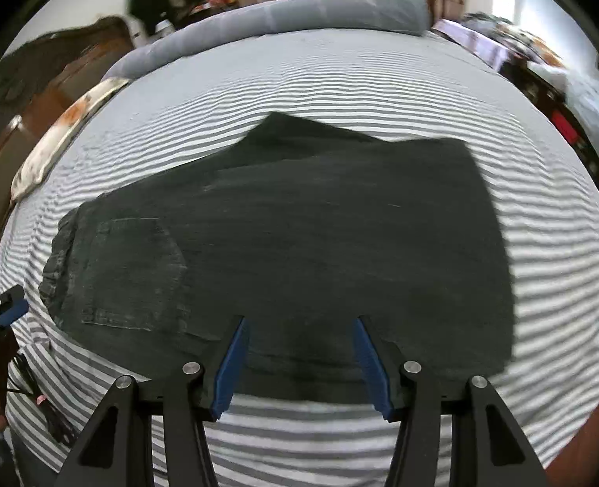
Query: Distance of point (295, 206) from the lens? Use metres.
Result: It's about 0.192 m away.
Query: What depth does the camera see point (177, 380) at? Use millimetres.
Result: Depth: 63 mm.
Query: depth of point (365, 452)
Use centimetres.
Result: It's 10.8 cm away.
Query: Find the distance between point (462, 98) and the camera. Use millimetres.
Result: I'd estimate 297 mm.
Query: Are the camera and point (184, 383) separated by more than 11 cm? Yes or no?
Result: no
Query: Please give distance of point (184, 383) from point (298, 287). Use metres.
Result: It's about 0.109 m.
